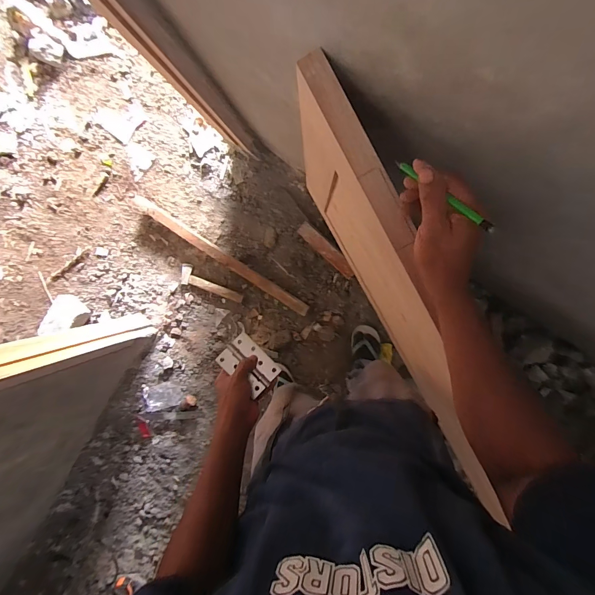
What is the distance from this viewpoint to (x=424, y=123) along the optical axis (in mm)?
423

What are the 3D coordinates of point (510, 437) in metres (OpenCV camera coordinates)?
(0.214, 0.140, 0.340)

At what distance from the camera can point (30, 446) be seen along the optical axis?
3.481ft

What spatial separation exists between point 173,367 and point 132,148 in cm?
93.4

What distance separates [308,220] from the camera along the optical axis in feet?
4.367

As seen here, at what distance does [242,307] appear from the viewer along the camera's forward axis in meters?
1.419

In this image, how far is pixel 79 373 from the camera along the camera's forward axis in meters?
1.108

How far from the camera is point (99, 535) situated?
1.491 m

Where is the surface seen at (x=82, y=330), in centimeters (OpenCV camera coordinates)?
(-79.5, 12.2, 125.5)

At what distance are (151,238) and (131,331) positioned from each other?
0.396 m

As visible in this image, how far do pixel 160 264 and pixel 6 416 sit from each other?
73.4 centimetres

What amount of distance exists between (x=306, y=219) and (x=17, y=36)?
145.6 cm

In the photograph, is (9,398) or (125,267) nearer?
(9,398)

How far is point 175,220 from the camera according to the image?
1352mm

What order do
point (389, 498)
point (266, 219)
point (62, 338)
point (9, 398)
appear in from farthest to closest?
point (266, 219)
point (62, 338)
point (9, 398)
point (389, 498)

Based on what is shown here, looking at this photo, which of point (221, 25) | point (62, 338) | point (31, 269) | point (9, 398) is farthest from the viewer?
point (31, 269)

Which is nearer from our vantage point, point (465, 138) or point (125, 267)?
point (465, 138)

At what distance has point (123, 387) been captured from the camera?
4.770 feet

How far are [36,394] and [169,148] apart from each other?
1020 mm

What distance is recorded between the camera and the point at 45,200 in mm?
1518

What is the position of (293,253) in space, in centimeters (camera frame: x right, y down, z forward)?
(-1.4, -17.5, 136.1)

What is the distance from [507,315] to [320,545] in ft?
3.926

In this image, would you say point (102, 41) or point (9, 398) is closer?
point (9, 398)
